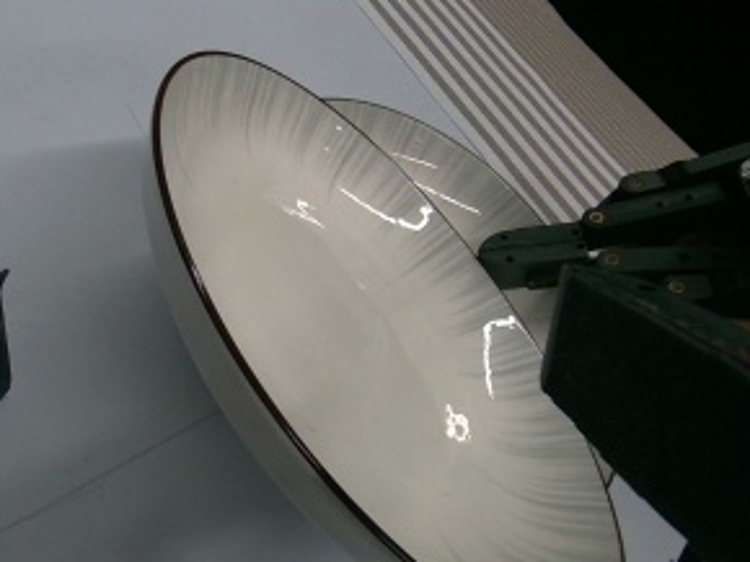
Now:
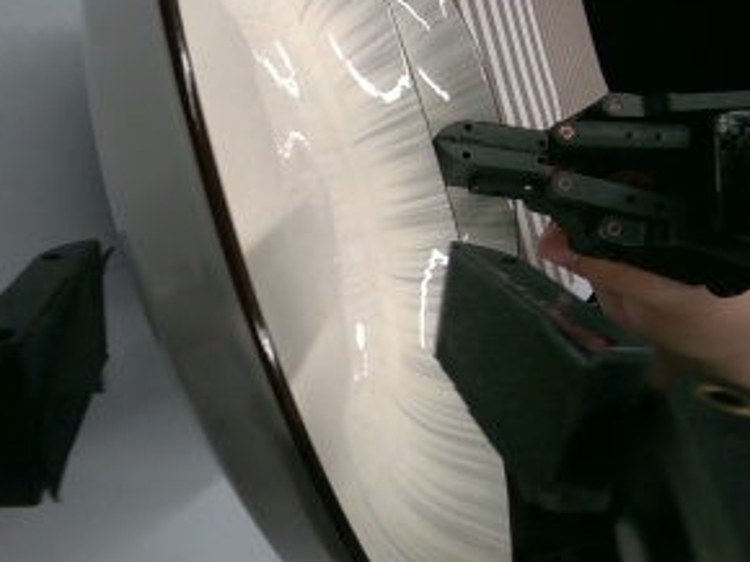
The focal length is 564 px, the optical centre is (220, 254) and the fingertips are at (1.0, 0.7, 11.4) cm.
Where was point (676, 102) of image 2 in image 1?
[692, 166]
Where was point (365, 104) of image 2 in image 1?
[406, 242]
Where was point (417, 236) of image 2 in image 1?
[483, 338]
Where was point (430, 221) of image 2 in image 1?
[493, 321]
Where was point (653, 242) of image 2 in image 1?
[721, 289]
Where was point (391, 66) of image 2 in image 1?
[419, 205]
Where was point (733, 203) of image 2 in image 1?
out of view
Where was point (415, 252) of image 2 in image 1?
[482, 352]
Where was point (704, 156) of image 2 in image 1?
[745, 202]
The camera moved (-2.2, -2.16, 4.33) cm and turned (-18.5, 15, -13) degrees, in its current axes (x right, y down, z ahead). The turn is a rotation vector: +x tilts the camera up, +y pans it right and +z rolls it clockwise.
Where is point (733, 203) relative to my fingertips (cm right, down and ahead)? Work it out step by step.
In image 1: out of view, so can't triangulate
Depth ≈ 18.5 cm
Right of the camera ≈ 17.0 cm
Down from the camera ≈ -1.7 cm
From the fingertips = (right, down, depth) - fingertips = (17.0, -1.7, 18.5) - (1.0, 0.7, 11.4) = (16.0, -2.4, 7.1) cm
Between the fingers? no
